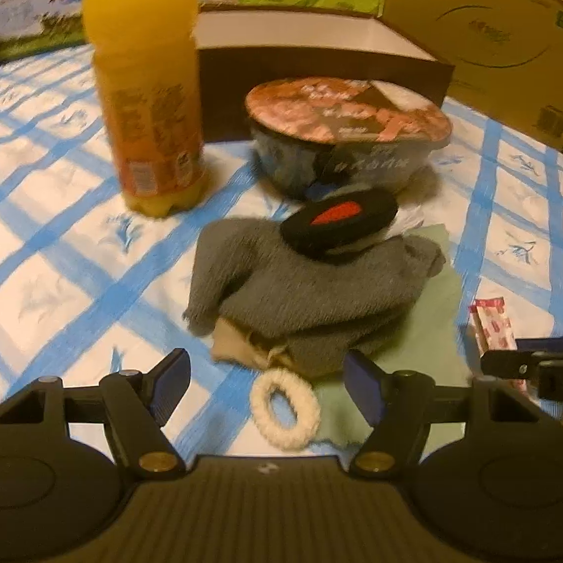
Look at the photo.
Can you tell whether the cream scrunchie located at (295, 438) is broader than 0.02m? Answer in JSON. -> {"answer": true}
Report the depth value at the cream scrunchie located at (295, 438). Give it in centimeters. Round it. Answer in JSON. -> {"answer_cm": 20}
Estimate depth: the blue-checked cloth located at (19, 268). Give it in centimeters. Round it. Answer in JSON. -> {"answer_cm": 28}
